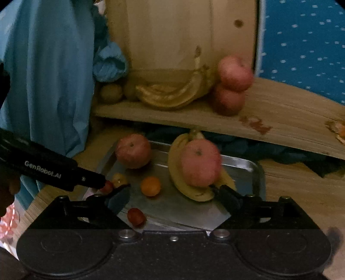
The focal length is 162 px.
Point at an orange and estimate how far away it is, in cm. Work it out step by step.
Pixel: (150, 186)
Endpoints: (146, 177), (155, 196)
Size in the image = √((155 - 146)² + (196 - 177)²) = 21 px
Real size ≈ 3.3 cm
Depth = focal length · real size / size in the image = 162 · 3.3 / 21 = 25.5 cm
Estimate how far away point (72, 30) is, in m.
0.232
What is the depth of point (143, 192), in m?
0.252
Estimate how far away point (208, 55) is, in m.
0.300
